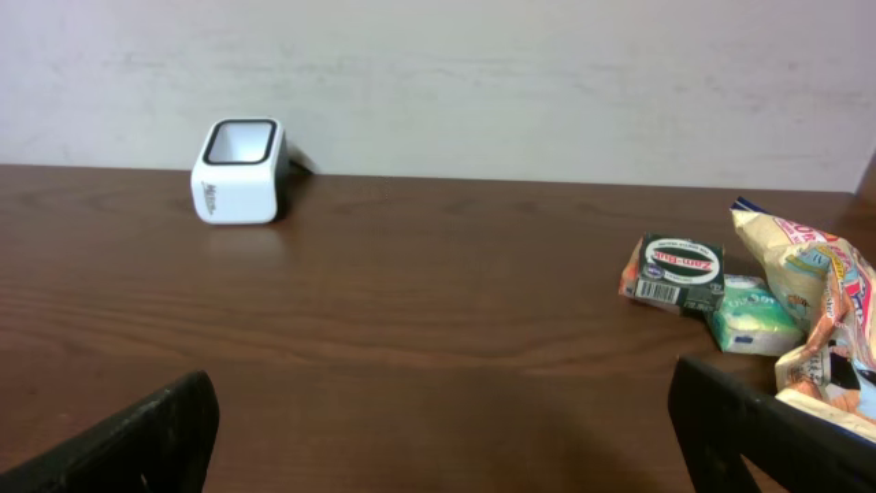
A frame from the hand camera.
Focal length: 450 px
Operator: What forward distance along the gripper's axis separates the fingertips from the green packet? A rough figure will do. Say it as you would aloud.
Robot: Twenty-one centimetres.
Operator: How far is the barcode label beyond where the jaws currently end, along the gripper axis? A rough figure will do. Say it as you would aloud.
Robot: Twenty-five centimetres.
Operator: fingertips—the crinkled snack bag located at column 819, row 273 distance? A rough figure will do. Say it as you would aloud.
Robot: Thirty-four centimetres.
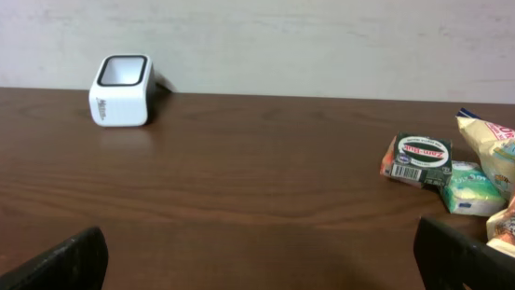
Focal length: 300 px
Operator: What forward distance along the gripper's axis separates the fingertips from the barcode label? A rough figure will do. Say it as you would aloud.
Robot: Twenty-five centimetres.
Operator: How far is the green packet located at column 471, row 196 beyond where the jaws currently end, along the gripper axis? A rough figure will do. Say it as you would aloud.
Robot: Twenty-one centimetres.
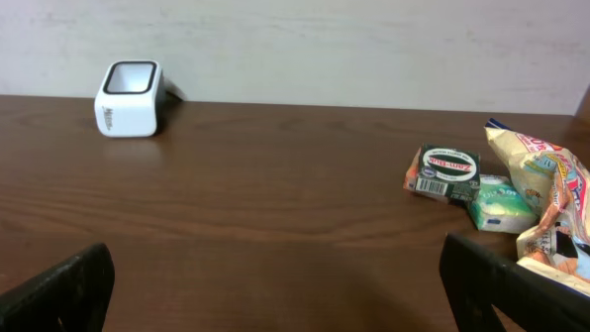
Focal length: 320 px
Operator: What forward distance along the gripper's axis separates the fingertips from the green packet located at column 501, row 212? A rough figure will do. Say it as you would aloud.
Robot: Twenty-one centimetres.
Operator: How far is the barcode label beyond where the jaws currently end, along the gripper axis? A rough figure will do. Say it as you would aloud.
Robot: Twenty-five centimetres.
